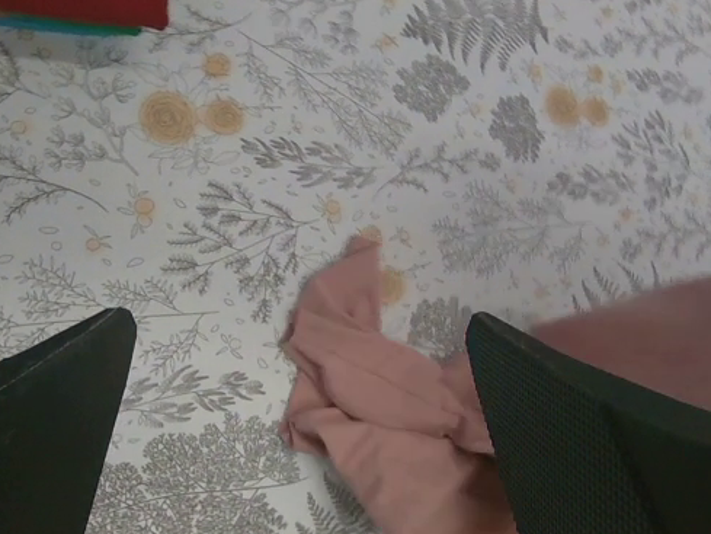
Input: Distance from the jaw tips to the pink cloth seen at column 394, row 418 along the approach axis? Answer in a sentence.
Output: Along the gripper's pointing direction, the pink cloth seen at column 394, row 418 lies ahead of the fingertips by 8.1 cm.
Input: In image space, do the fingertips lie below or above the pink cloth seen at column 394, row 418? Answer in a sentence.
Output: In the image, the fingertips are above the pink cloth seen at column 394, row 418.
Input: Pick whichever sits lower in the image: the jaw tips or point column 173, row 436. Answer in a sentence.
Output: Point column 173, row 436 is lower in the image.
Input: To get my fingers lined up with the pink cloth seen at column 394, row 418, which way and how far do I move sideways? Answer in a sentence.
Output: The side-to-side move that centers the gripper on the pink cloth seen at column 394, row 418 is 6.5 cm to the right.
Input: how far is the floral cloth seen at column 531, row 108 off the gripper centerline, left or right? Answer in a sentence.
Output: Laterally, the floral cloth seen at column 531, row 108 lies away from the gripper tips by 20.6 cm to the right.
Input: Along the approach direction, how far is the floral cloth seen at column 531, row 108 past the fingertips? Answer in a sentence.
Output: Along where the gripper points, the separation between its tips and the floral cloth seen at column 531, row 108 is 34.5 cm.
